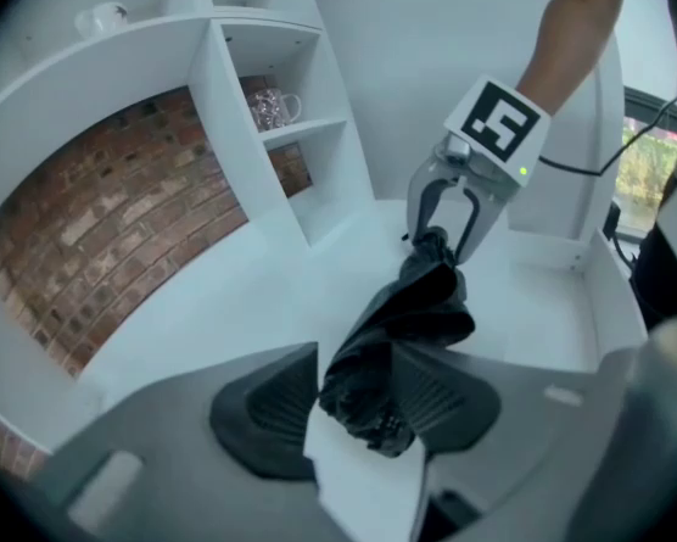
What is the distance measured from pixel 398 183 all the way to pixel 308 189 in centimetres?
41.8

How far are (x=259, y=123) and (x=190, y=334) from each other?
44.3 cm

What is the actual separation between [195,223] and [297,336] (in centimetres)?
45.6

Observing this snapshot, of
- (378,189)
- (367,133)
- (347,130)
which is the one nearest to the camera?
(347,130)

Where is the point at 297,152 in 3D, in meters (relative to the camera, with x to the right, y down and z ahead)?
(-0.164, -0.456, 0.628)

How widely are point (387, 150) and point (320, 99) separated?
39.9 centimetres

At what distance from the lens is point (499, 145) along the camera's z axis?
97 millimetres

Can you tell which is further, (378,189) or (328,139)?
(378,189)

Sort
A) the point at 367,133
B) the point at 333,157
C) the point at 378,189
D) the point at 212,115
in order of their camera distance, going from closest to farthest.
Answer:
the point at 212,115, the point at 333,157, the point at 367,133, the point at 378,189

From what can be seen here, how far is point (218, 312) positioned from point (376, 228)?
0.391 meters

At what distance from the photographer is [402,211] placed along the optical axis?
440 millimetres

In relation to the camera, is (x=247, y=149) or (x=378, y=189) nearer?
(x=247, y=149)

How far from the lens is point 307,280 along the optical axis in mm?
345

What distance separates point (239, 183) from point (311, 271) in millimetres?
272

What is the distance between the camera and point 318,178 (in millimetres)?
583

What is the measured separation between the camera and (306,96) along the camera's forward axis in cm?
38.8

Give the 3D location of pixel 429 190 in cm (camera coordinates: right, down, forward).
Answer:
(10.9, -9.6, 19.4)

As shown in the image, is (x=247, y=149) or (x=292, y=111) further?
(x=292, y=111)

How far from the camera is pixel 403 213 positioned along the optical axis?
43.0 cm

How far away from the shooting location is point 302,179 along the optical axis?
0.667m

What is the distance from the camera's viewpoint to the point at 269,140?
11.04 inches

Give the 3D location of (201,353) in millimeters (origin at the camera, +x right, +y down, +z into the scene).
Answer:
(-239, 149, 274)

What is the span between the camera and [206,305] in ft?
1.241
